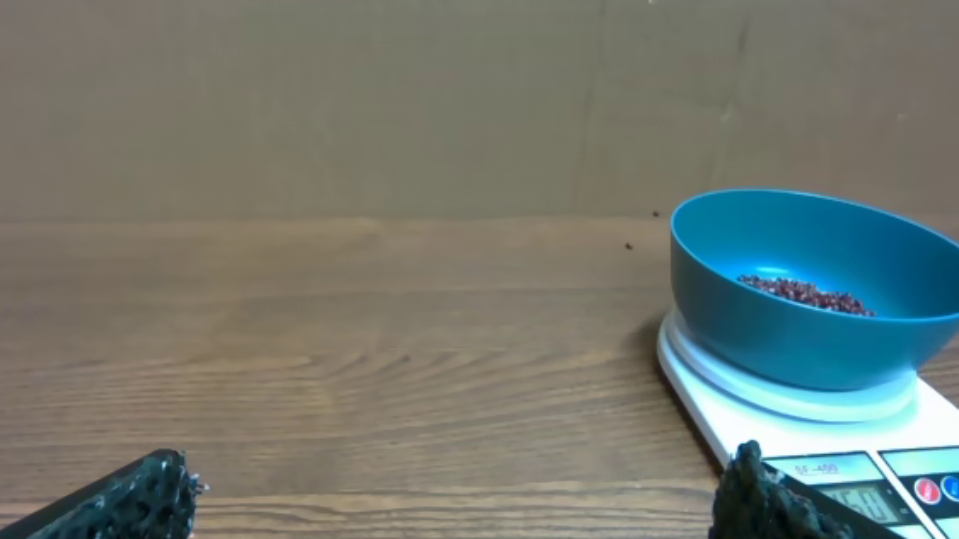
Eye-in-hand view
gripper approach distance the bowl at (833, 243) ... 11.6 inches.
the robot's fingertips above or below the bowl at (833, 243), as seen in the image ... Below.
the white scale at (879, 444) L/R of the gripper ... Right.
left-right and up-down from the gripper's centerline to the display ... Right by 8.0 inches; down by 5.6 inches.
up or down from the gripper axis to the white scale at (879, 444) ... Down.
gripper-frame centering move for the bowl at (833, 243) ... Right by 10.3 inches; down by 2.8 inches.
